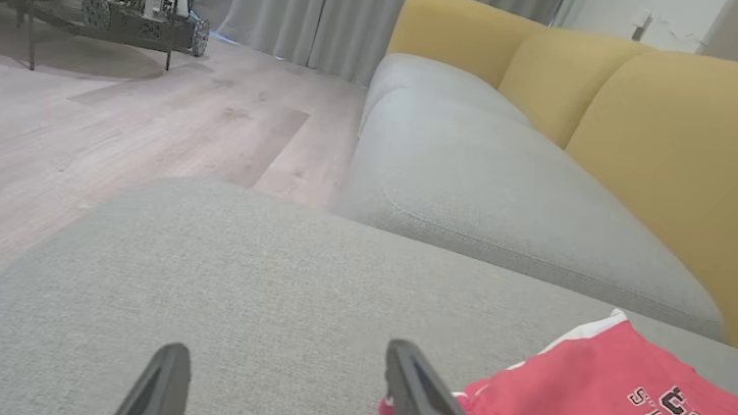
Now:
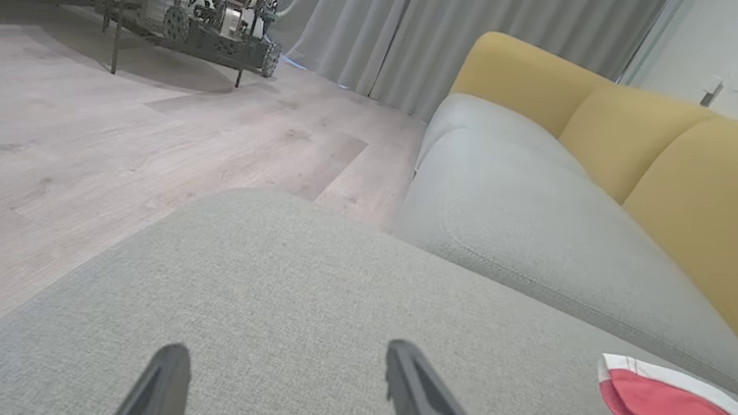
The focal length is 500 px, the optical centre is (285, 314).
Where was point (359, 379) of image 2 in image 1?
[281, 384]
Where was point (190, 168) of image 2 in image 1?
[123, 161]
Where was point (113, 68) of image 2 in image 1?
[32, 64]
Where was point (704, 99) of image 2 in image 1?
[635, 33]
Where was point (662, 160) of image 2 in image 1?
[599, 99]
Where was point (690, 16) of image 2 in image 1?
out of view
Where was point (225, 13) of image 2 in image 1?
out of view
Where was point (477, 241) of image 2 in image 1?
[418, 205]
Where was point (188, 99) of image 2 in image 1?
[116, 88]
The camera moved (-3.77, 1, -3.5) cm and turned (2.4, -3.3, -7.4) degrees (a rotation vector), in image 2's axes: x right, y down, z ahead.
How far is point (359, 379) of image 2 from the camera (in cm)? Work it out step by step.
Same point in image 1: (281, 384)
Lens distortion: small
Corrected for the turn = (281, 384) rotated by (-2.4, 3.3, 7.4) degrees = (299, 406)
Parallax in x = 299 − 359 = -60 px
Pixels from centre = 299 − 285 = 14 px
Depth = (focal length × move right − pixels from centre × move ahead) / parallax = (500 × (-3.77) − 14 × (-3.5)) / (-60) = (-1885 − (-49)) / (-60) = -1836 / (-60) = 30.6 cm
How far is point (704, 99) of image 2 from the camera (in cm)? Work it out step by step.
Same point in image 1: (635, 33)
Lens distortion: too large to triangulate
Depth by eye ≈ 198.5 cm
